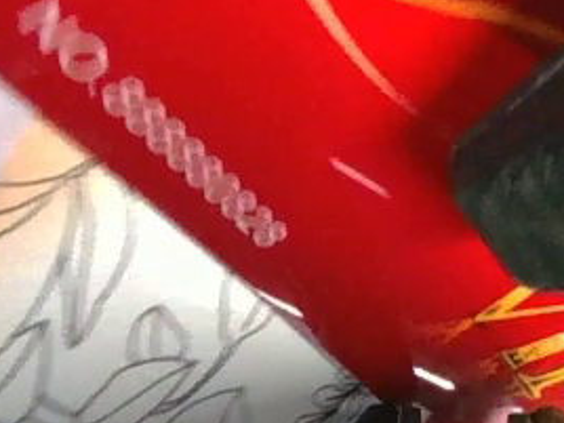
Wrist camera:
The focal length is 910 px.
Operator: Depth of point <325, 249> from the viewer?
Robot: Roughly 7.7 centimeters.
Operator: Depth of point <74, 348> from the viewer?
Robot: Roughly 7.0 centimeters.
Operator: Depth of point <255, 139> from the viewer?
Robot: Roughly 6.7 centimeters.
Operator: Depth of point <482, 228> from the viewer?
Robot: Roughly 6.7 centimeters.
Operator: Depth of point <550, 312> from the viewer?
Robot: Roughly 8.8 centimeters.
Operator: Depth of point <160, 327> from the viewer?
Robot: Roughly 7.4 centimeters.
